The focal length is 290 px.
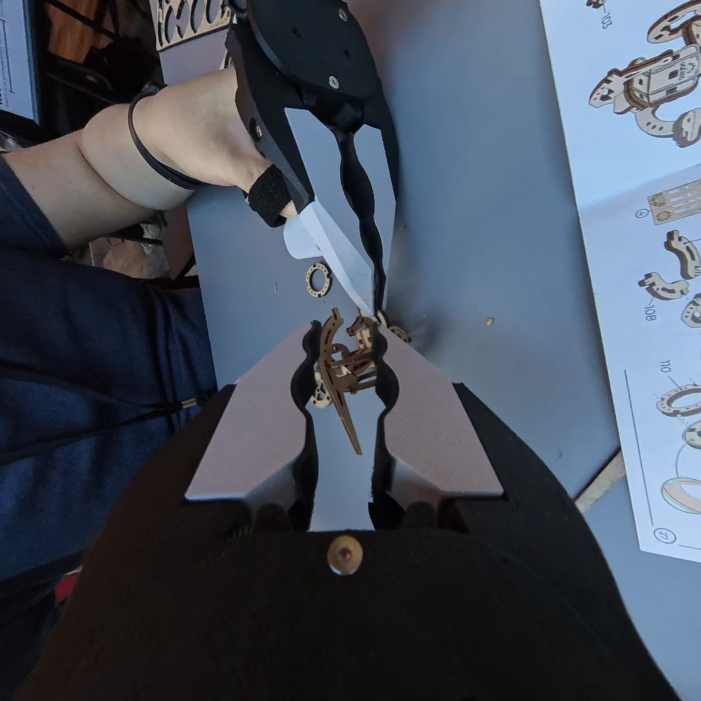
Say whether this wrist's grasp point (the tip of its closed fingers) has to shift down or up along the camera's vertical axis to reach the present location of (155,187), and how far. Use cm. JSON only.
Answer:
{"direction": "up", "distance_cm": 14.9}

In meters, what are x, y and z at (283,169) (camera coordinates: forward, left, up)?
(0.133, 0.030, 0.082)

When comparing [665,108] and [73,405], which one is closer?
[665,108]

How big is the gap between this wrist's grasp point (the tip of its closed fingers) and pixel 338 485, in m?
0.151

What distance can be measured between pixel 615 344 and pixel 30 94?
949 millimetres

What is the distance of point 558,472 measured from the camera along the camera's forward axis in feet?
0.474

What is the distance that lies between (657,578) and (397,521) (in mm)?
128

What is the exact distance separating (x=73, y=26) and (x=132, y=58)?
105.1 cm

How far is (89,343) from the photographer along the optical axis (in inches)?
12.42

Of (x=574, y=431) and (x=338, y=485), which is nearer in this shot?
(x=574, y=431)

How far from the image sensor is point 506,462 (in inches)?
2.75

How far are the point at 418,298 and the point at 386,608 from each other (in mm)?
158

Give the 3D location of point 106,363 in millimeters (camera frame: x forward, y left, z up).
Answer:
(322, 266, -14)

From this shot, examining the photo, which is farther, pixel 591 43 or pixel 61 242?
pixel 61 242

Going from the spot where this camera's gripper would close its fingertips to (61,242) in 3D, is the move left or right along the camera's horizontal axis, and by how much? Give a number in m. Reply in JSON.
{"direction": "left", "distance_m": 0.324}

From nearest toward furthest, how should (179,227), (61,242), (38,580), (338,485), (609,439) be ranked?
(609,439) < (338,485) < (38,580) < (61,242) < (179,227)

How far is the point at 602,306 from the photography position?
0.394ft

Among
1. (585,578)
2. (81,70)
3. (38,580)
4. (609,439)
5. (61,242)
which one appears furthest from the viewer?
(81,70)

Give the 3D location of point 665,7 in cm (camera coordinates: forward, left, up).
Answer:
(10.4, -11.1, 12.1)

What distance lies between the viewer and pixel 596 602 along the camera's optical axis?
0.048 meters

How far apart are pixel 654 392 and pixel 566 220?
8.0cm

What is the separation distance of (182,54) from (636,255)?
458mm

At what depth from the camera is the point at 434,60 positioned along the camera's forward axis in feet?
0.525

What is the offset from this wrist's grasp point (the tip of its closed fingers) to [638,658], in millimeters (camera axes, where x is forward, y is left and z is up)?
(-111, -43, -58)

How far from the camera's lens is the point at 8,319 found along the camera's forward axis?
274 mm

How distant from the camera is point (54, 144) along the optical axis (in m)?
0.300

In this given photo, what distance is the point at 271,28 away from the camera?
0.124m
